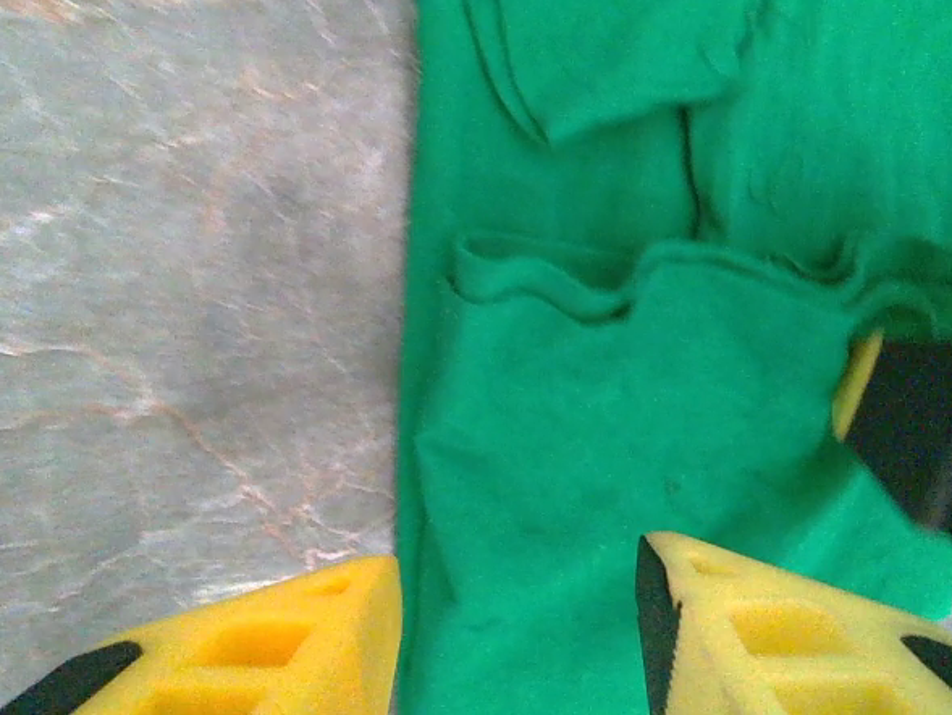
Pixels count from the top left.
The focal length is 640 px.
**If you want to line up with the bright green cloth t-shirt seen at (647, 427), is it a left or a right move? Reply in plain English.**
From the hand's current position, the bright green cloth t-shirt seen at (647, 427) is to the right.

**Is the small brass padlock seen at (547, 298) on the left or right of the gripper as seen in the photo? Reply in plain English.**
This image doesn't seem to have a small brass padlock in it.

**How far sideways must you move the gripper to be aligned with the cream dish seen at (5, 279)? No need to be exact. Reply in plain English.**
I can't tell, because I don't see any cream dish.

